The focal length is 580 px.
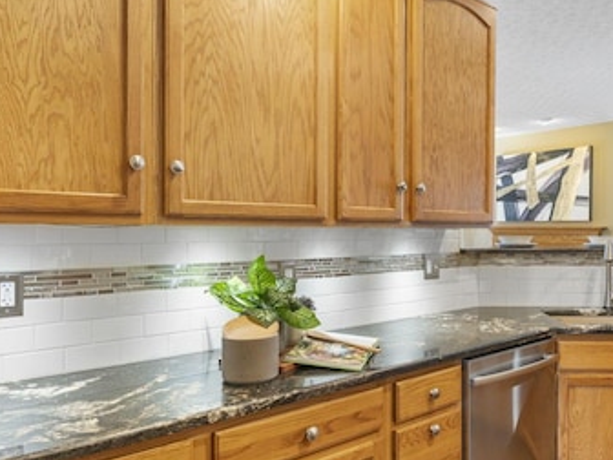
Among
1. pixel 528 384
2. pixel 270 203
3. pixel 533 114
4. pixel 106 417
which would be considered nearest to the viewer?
pixel 106 417

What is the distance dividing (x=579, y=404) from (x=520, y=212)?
4748 mm

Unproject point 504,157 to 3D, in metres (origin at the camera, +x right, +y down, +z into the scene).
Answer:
(2.52, -0.92, 7.01)

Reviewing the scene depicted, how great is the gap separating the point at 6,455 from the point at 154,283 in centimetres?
81

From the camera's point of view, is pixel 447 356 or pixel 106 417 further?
pixel 447 356

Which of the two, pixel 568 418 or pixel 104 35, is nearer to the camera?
pixel 104 35

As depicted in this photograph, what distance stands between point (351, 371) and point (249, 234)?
0.70m

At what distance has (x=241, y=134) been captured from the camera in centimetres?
172

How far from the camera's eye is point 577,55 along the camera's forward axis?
373cm

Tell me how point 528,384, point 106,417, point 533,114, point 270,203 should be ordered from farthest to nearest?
point 533,114 → point 528,384 → point 270,203 → point 106,417

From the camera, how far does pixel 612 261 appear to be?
2.79m

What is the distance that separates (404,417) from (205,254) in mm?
855

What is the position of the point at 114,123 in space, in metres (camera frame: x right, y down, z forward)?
(-0.45, -0.26, 1.51)

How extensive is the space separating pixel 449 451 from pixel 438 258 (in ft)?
3.67

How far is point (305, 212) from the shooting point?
1.84 m

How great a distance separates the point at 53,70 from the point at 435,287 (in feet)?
6.35

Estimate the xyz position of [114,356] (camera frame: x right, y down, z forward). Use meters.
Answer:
(-0.56, 0.38, 1.84)

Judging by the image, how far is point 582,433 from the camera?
232 cm

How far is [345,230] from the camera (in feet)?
7.95

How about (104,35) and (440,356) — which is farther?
(440,356)

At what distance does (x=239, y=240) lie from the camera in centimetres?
213

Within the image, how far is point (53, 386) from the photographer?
1.64 meters

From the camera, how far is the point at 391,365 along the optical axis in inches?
68.5
